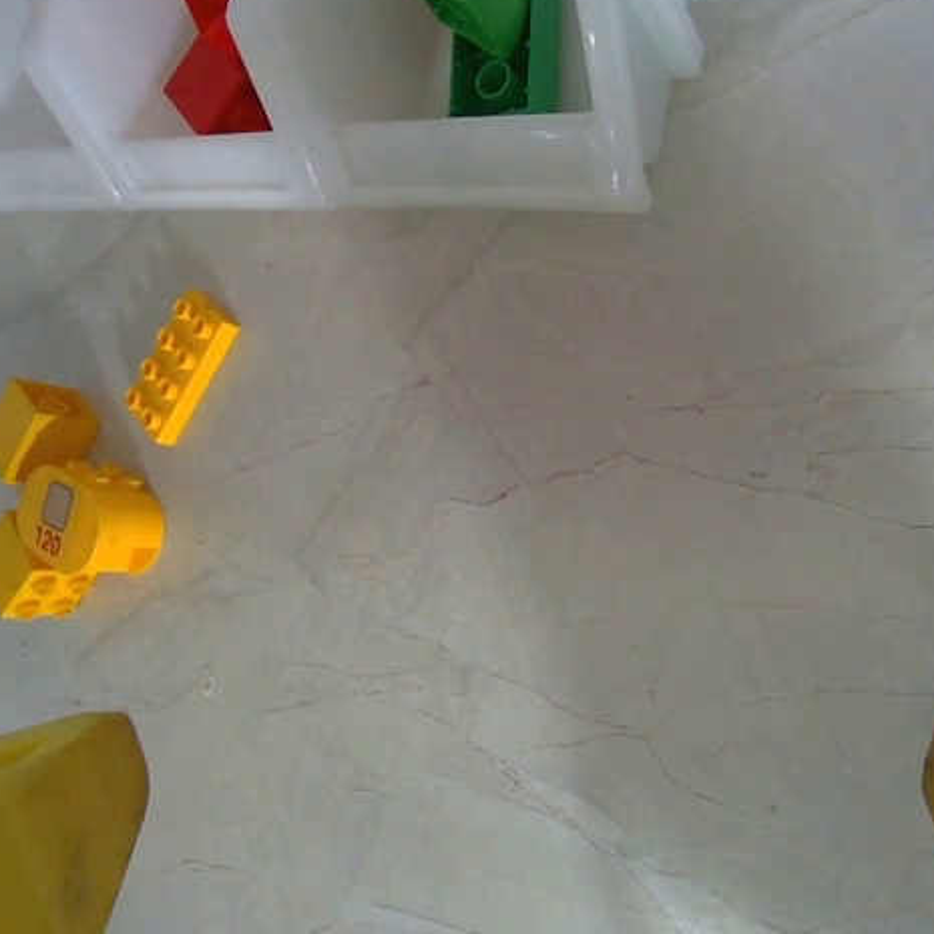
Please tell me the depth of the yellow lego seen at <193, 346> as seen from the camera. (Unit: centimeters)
Approximately 34.1 centimeters.
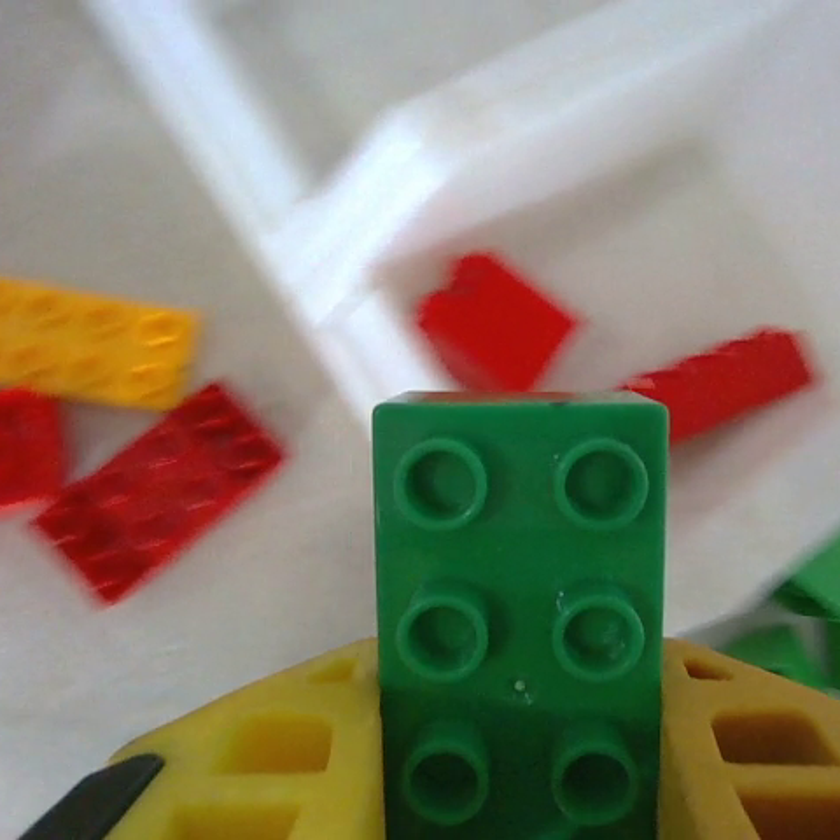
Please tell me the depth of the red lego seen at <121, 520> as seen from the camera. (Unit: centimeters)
Approximately 18.6 centimeters.
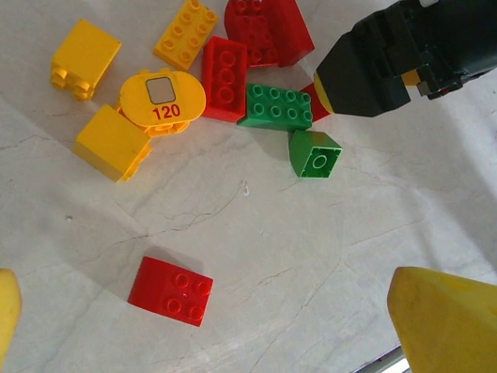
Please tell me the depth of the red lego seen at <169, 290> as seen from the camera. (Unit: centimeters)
Approximately 24.1 centimeters.
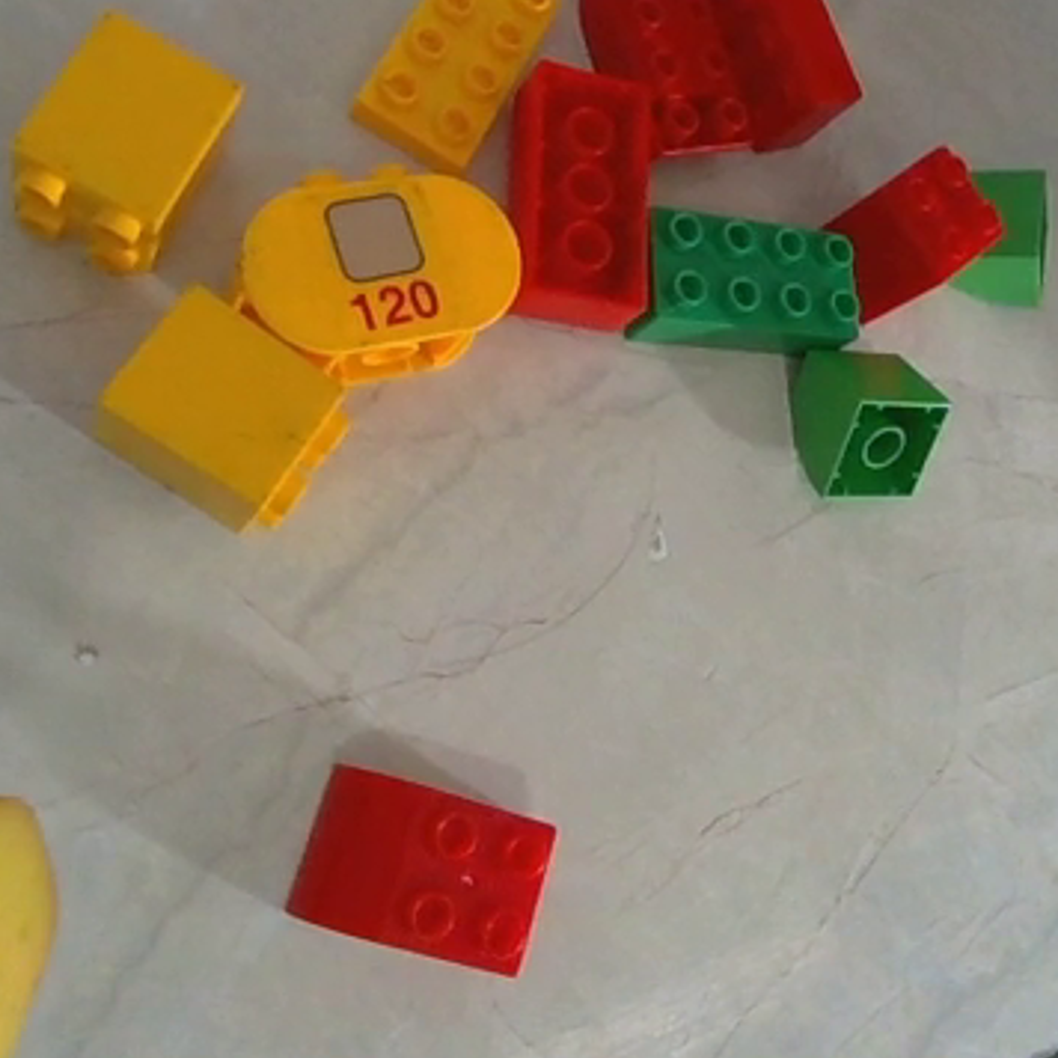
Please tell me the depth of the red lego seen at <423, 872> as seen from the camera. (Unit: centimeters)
Approximately 24.2 centimeters.
